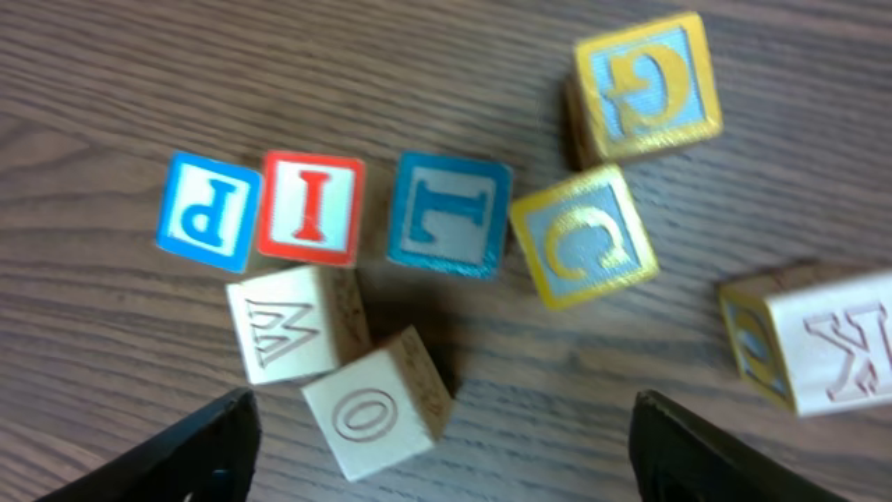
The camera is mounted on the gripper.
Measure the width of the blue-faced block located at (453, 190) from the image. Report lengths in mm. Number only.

30

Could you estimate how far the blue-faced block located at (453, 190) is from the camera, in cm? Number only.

11.8

